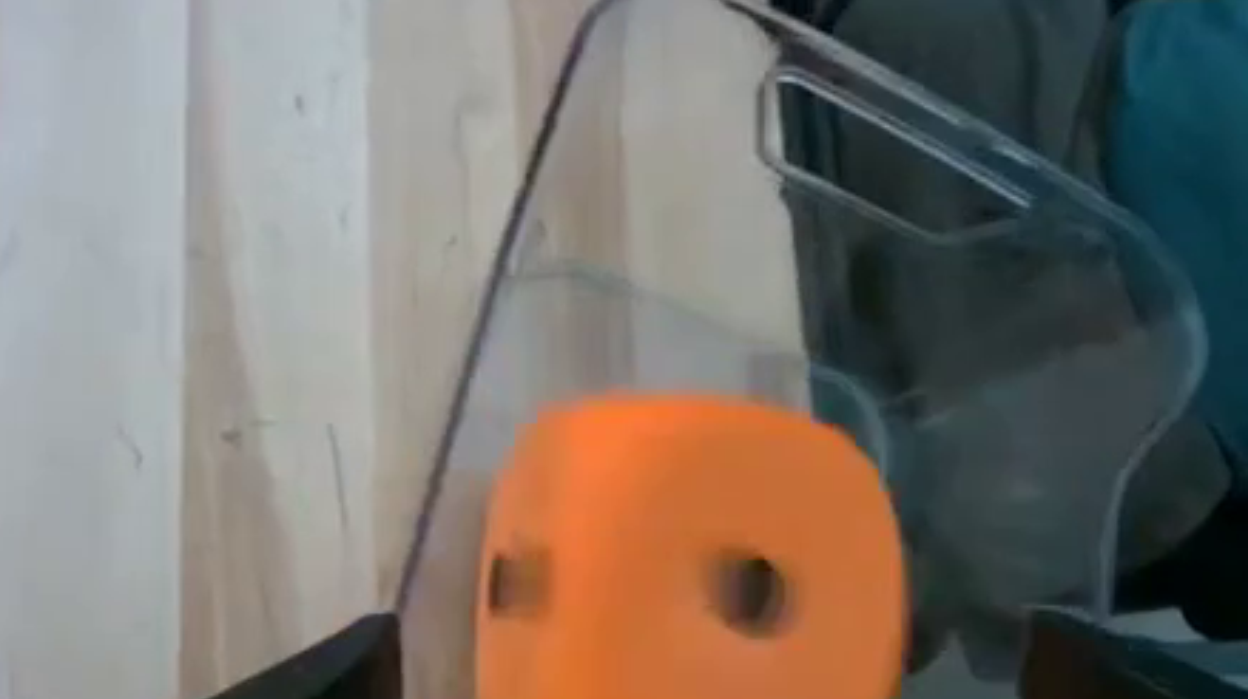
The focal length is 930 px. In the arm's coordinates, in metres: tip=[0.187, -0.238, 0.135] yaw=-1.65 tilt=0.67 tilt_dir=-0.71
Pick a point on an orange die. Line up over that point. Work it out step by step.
Orange die: at (686, 586)
Going straight down, the gripper lands at: (521, 652)
Offset right in the image ≈ 0.029 m
Offset up in the image ≈ 0.013 m
Image right, in the arm's axes = (cos(yaw), sin(yaw)) = (cos(-1.65), sin(-1.65)) = (-0.079, -0.997)
Image up, in the arm's axes = (-sin(yaw), cos(yaw)) = (0.997, -0.079)
Move = offset right × image right + offset up × image up = 0.029 × (-0.079, -0.997) + 0.013 × (0.997, -0.079) = (0.011, -0.030) m
Goal = tip + move = (0.187, -0.238) + (0.011, -0.030) = (0.198, -0.268) m
Length of the move = √(0.011² + (-0.030)²) = 0.032 m
Lined up to begin with (within 0.02 m)? 0.032 ≥ 0.02, so no
